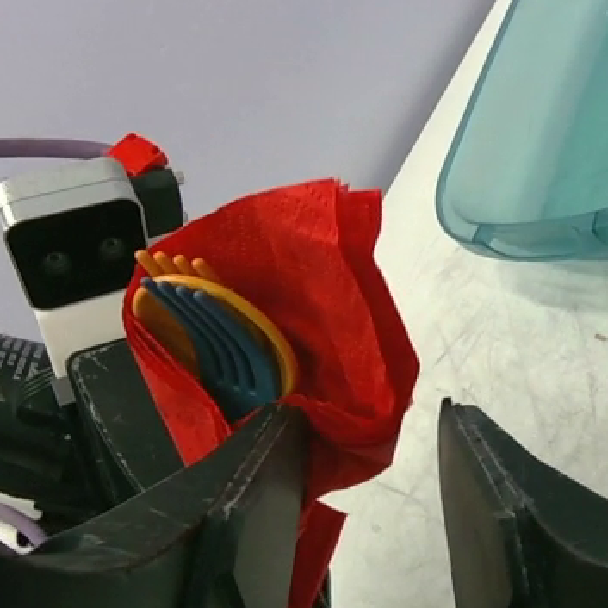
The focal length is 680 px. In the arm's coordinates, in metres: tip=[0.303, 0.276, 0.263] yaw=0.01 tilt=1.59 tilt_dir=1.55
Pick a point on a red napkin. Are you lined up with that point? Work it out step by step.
Red napkin: at (293, 247)
Spot straight below the gripper: (358, 406)
Offset right in the picture ≈ 0.019 m (as if seen from straight overhead; perspective puts the point's pixel left of the landing spot)
Offset up in the picture ≈ 0.012 m
Picture right, in the arm's axes = (cos(yaw), sin(yaw)) = (cos(0.01), sin(0.01)) = (1.000, 0.010)
Picture up, in the arm's axes = (-sin(yaw), cos(yaw)) = (-0.010, 1.000)
Move = offset right * picture right + offset up * picture up = 0.019 * (1.000, 0.010) + 0.012 * (-0.010, 1.000) = (0.019, 0.012) m
Goal = tip + move = (0.303, 0.276) + (0.019, 0.012) = (0.322, 0.288) m
Distance to move = sqrt(0.019^2 + 0.012^2) = 0.022 m
Lined up (within 0.02 m)? 0.022 >= 0.02, so no
